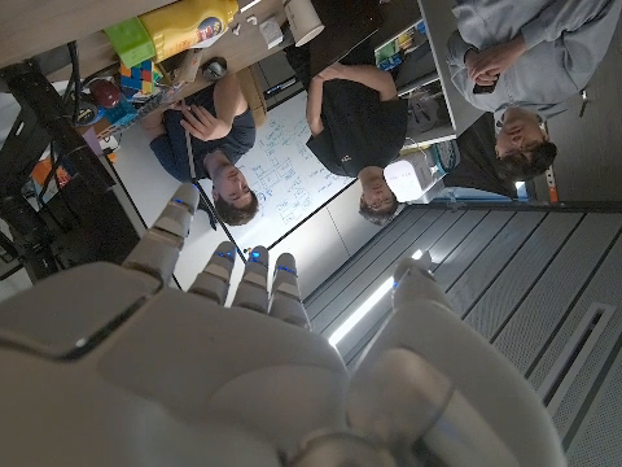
Of pixel (594, 283) and pixel (367, 222), the camera is farther from pixel (367, 222).
The distance of pixel (359, 75) from pixel (594, 283) is about 155 centimeters.
The segment joining pixel (456, 105) and pixel (232, 36) has a length of 144 centimeters.
